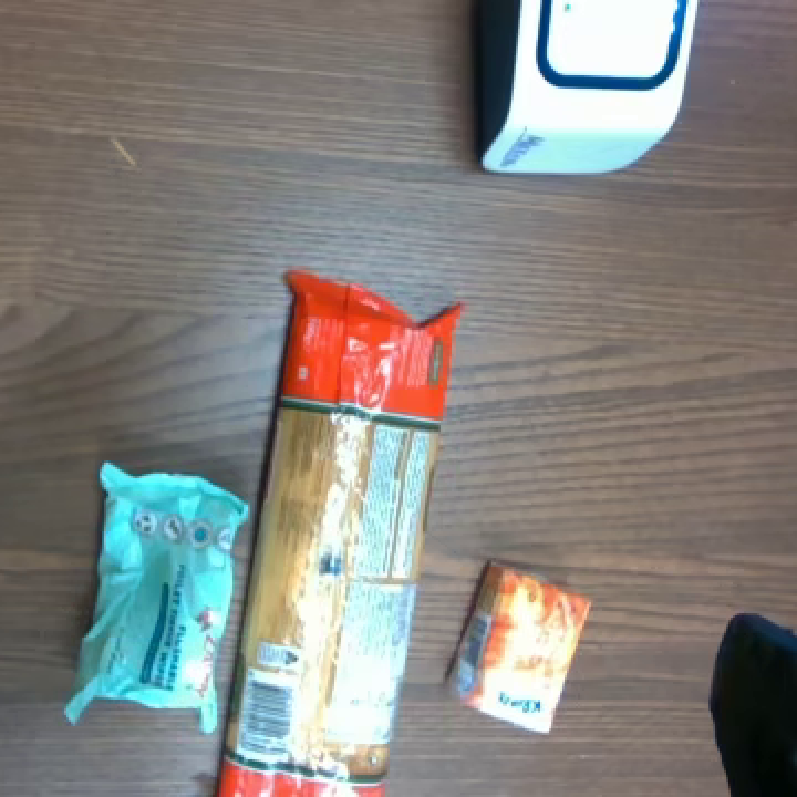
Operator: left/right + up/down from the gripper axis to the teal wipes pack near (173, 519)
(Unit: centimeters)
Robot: The sideways and vertical offset from the gripper's axis to the teal wipes pack near (173, 519) is 7.3 centimeters left and 13.6 centimeters down.
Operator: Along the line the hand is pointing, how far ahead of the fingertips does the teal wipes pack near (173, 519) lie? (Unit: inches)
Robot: The teal wipes pack near (173, 519) is 8.7 inches ahead.
